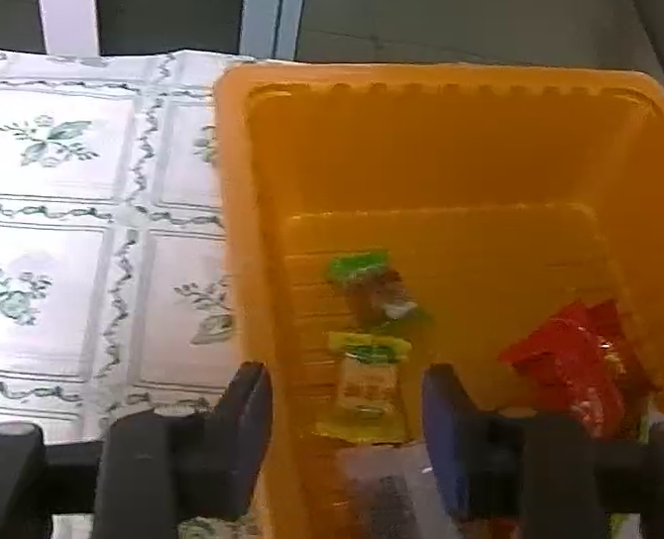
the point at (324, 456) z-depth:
26 cm
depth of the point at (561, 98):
32 cm
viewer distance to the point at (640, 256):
33 cm
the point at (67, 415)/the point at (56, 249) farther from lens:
The point at (56, 249)
